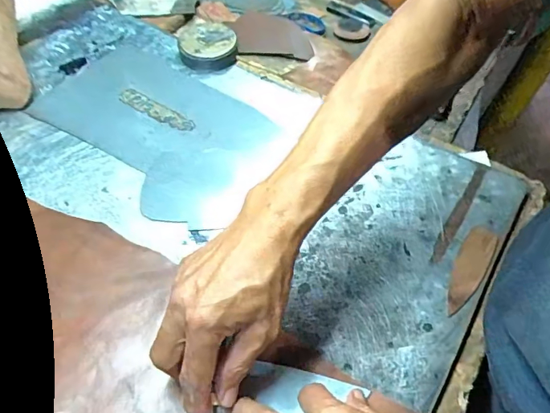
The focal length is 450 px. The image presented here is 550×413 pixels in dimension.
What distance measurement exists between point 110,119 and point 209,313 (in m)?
0.330

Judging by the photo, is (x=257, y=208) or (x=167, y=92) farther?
(x=167, y=92)

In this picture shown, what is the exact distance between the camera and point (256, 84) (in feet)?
1.890

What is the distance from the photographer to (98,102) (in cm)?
54.4

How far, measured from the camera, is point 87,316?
37.8 cm

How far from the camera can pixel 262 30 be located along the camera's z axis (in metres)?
0.673

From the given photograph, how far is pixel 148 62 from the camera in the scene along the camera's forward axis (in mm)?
599

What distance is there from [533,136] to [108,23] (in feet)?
5.807

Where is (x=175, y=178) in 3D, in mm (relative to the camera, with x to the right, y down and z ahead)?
(-105, -29, 475)

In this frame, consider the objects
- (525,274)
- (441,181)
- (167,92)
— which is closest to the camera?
(525,274)

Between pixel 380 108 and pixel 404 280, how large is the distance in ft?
0.548

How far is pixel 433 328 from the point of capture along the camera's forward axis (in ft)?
1.243

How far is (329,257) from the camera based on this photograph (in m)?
0.423

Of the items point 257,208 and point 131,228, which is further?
point 131,228

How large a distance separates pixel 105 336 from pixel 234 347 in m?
0.128

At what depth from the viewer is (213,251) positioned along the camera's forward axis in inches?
12.55

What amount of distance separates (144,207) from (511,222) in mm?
360

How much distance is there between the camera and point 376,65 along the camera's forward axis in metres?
0.327

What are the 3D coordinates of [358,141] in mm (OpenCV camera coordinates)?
(59, -46, 320)

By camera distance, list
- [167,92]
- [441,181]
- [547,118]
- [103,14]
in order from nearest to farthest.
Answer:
1. [441,181]
2. [167,92]
3. [103,14]
4. [547,118]

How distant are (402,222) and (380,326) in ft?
0.367

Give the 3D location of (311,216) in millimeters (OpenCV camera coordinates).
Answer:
(25, 7, 310)

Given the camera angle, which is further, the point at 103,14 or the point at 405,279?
the point at 103,14
